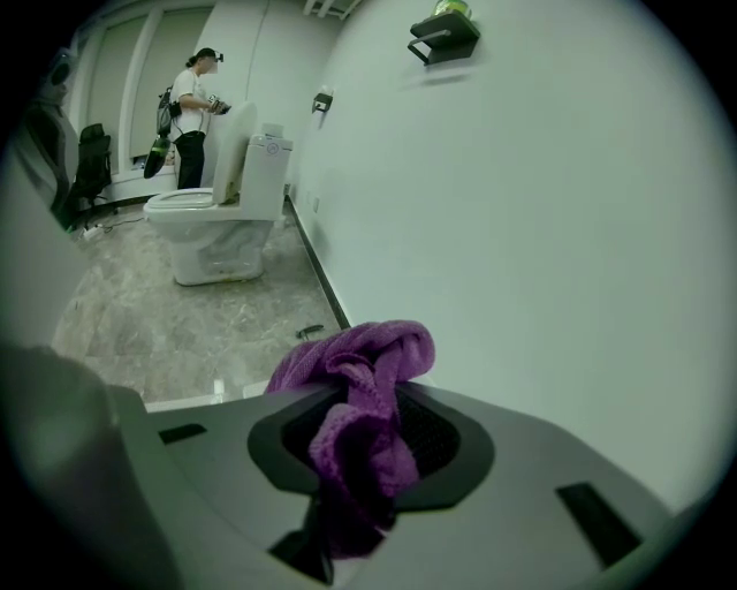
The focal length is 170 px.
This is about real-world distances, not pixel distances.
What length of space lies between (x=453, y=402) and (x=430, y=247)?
361 millimetres

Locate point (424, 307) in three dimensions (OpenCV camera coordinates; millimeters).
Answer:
(123, 29, 408)

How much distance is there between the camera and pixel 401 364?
10.6cm

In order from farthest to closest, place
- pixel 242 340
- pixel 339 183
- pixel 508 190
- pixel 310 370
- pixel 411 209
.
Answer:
pixel 339 183 → pixel 242 340 → pixel 411 209 → pixel 508 190 → pixel 310 370

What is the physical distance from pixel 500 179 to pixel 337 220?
0.686 metres

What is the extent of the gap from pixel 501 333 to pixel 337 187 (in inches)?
34.04

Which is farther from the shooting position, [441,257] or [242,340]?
[242,340]

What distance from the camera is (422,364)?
0.108 meters

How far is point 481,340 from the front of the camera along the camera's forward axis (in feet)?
0.961

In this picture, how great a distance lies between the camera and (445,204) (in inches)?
13.06

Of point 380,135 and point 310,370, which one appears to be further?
point 380,135

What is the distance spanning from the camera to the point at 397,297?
1.582 feet

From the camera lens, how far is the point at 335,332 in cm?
78.3

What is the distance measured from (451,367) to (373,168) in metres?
0.636

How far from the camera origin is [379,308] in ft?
1.828

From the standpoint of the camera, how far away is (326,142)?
2.892 ft

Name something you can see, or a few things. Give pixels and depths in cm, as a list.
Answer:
- bunched purple cloth (359, 387): 9.0 cm

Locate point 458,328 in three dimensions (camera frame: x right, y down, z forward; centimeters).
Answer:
(17.6, 6.9, 33.4)
